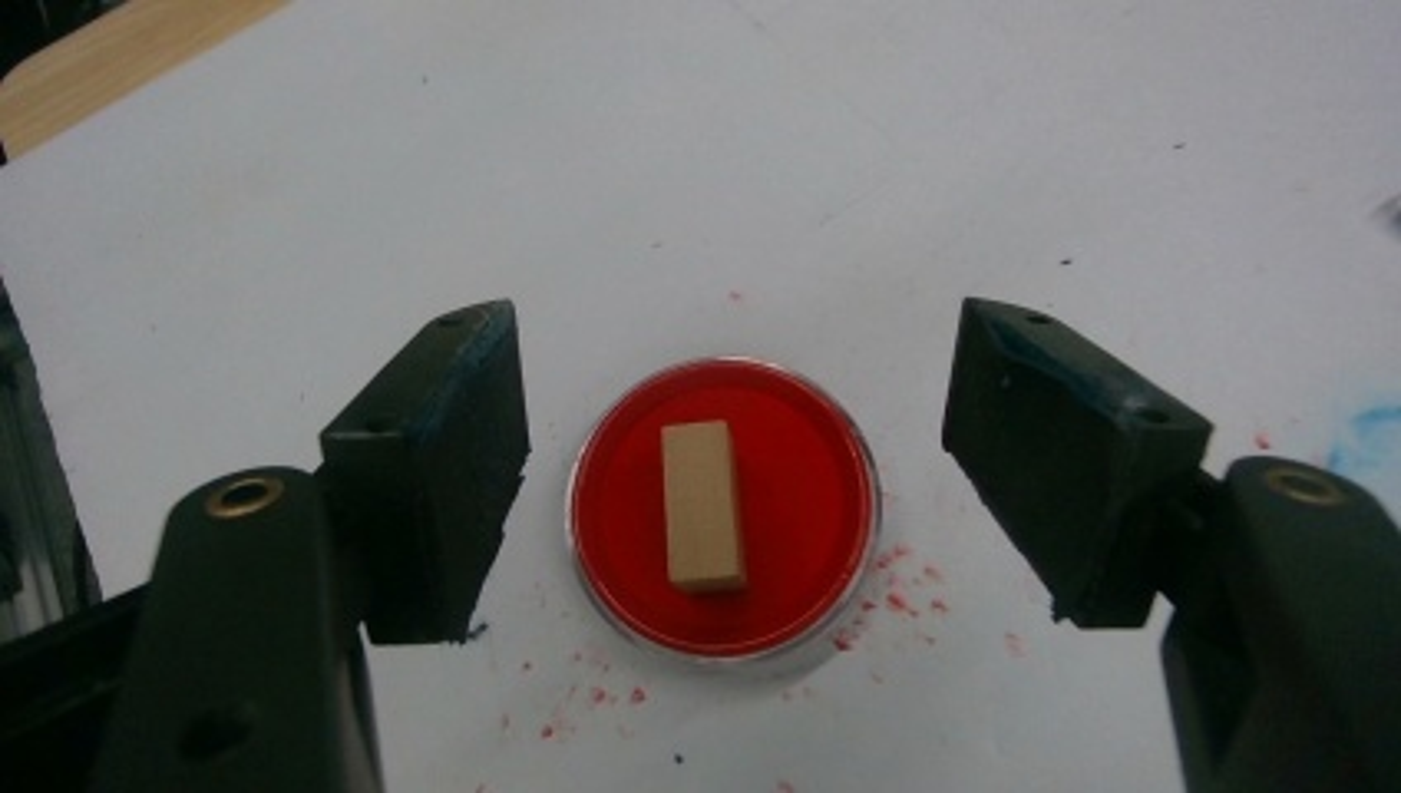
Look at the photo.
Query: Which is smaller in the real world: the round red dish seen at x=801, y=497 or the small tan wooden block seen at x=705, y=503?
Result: the small tan wooden block
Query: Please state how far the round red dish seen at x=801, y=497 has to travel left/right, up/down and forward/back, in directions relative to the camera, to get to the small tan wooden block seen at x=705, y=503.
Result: 1.0 inches left; 0.0 inches down; 0.4 inches back
